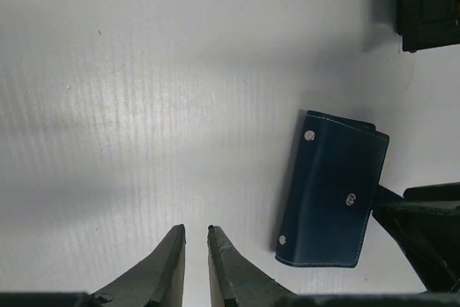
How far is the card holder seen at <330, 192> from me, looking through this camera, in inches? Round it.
9 in

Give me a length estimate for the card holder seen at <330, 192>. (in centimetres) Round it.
10 cm

